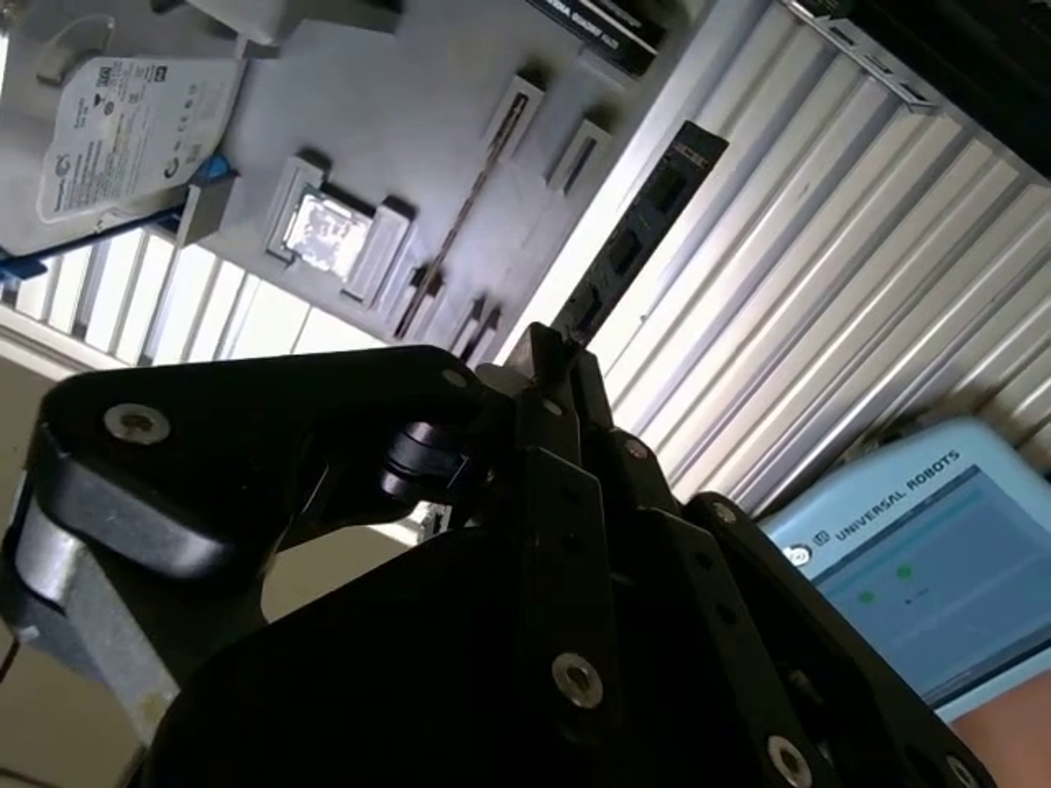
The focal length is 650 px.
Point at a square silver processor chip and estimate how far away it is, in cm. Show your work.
Position in the image: (325, 233)
Edge pixels: (293, 219), (361, 249)
Size in pixels = √((361 − 293)² + (249 − 219)²) = 74 px
Physical size ≈ 3.6 cm
Depth = focal length × physical size / size in pixels = 650 × 3.6 / 74 = 31.6 cm
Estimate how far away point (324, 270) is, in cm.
34.0
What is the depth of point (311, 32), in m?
0.294
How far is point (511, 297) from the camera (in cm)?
35.1
